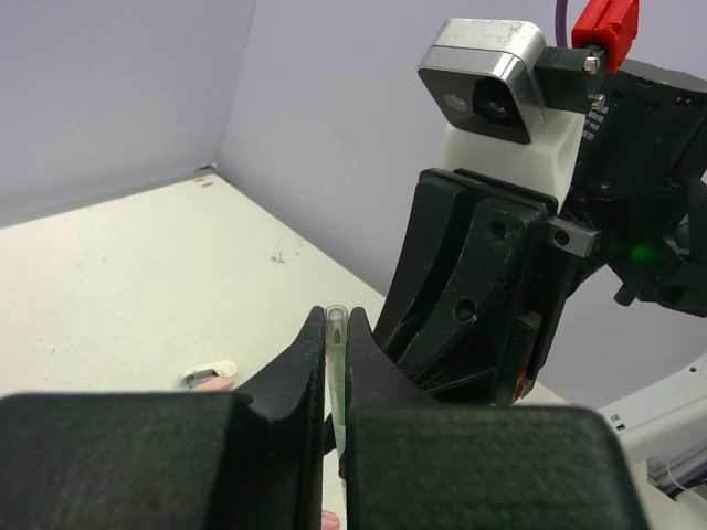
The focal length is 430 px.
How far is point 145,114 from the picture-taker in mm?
713

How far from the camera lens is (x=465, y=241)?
16.6 cm

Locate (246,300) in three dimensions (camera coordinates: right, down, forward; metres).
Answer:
(-0.174, 0.050, 0.660)

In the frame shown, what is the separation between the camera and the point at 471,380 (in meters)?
0.184

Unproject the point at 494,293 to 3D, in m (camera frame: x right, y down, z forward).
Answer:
(0.050, 0.009, 0.160)

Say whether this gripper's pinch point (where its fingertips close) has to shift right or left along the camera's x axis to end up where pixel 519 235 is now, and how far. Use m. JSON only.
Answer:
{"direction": "right", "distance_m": 0.064}

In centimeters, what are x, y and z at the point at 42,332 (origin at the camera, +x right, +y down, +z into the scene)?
(-36.7, 7.4, 49.1)

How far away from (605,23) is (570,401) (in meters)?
0.754

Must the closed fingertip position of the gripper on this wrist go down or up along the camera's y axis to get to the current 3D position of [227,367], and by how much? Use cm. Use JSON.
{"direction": "down", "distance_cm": 9.6}

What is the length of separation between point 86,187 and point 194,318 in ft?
1.035

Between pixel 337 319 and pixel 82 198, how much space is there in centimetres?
72.7

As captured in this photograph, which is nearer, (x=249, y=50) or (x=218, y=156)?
(x=249, y=50)

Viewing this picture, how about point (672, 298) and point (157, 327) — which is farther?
point (157, 327)

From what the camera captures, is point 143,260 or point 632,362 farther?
point 632,362

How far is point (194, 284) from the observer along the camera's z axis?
2.107 ft

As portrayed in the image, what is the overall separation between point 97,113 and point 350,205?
435mm

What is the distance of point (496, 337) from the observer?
0.182 meters

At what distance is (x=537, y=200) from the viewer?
0.166 m

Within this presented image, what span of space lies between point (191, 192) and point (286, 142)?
206 mm

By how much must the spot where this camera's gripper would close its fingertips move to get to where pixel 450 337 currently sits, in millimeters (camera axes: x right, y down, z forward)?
(43, 2, 17)

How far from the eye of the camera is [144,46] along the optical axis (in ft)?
2.100

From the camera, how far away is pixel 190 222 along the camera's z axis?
0.748 m

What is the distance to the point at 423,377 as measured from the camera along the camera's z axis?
0.172 m

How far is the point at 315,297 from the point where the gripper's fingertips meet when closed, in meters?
0.585

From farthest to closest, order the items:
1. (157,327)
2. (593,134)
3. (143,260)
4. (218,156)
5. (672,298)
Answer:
(218,156)
(143,260)
(157,327)
(672,298)
(593,134)

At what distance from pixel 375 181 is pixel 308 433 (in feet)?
2.454

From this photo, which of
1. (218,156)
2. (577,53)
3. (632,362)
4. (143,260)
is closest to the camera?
(577,53)
